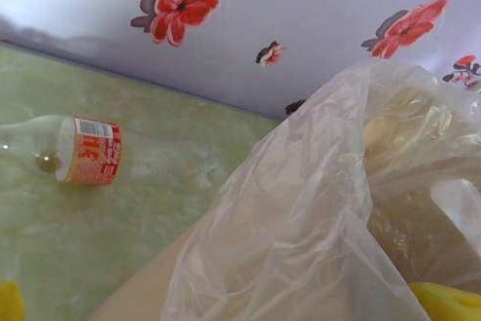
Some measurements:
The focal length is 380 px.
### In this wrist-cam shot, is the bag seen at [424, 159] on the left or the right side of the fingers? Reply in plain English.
In this image, the bag seen at [424, 159] sits on the gripper's right.

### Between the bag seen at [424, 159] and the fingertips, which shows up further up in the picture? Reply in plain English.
In the picture, the bag seen at [424, 159] appears further up.

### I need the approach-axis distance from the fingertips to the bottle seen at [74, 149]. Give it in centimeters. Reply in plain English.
Looking down the gripper's axis, the fingertips are behind the bottle seen at [74, 149] by 22.2 cm.

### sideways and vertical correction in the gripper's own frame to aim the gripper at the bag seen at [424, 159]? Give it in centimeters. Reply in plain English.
The sideways and vertical offset from the gripper's axis to the bag seen at [424, 159] is 11.9 cm right and 3.2 cm down.

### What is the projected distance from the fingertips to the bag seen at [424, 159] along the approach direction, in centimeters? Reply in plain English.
Along the tool axis, the bag seen at [424, 159] sits beyond the tool tip by 11.9 cm.

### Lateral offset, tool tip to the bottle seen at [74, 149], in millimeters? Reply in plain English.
The left-right offset of the bottle seen at [74, 149] with respect to the end effector is 119 mm left.

